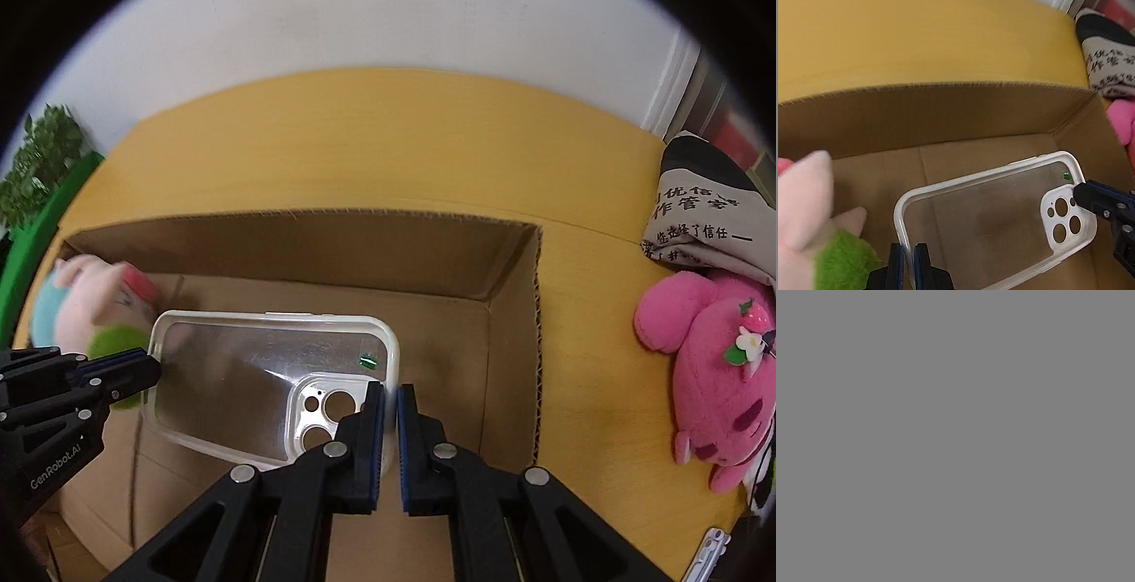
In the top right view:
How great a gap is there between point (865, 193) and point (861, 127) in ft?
0.184

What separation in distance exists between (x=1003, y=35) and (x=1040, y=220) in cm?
32.8

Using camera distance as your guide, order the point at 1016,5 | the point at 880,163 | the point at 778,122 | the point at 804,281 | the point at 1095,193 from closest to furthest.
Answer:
the point at 804,281 → the point at 778,122 → the point at 1095,193 → the point at 880,163 → the point at 1016,5

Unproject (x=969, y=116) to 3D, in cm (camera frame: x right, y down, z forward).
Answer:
(1.1, -2.2, 18.2)

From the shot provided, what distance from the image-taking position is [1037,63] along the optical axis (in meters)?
0.367

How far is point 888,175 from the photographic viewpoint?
0.184 meters

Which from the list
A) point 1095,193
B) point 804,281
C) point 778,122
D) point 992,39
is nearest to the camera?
point 804,281

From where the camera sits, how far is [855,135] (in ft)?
0.514

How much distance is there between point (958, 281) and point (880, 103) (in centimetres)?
13.8

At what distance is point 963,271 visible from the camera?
0.157 metres

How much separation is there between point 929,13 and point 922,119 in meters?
0.294

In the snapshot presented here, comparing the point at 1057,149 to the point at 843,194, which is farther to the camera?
the point at 1057,149

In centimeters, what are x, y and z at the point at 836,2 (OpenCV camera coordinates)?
(-20.1, -28.5, 34.0)

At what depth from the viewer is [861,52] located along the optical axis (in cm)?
26.7

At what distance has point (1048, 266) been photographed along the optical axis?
0.453 ft

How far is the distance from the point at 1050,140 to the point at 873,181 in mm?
202

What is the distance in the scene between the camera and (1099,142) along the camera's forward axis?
20.7 centimetres

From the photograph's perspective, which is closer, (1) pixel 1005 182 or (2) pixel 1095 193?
(2) pixel 1095 193

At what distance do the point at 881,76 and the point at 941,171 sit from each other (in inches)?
5.28

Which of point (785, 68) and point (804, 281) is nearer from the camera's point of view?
point (804, 281)

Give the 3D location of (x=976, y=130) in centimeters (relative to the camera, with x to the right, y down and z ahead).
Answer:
(1.8, -1.3, 20.7)

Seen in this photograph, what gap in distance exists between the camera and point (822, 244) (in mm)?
79

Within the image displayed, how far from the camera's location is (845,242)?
0.297 feet
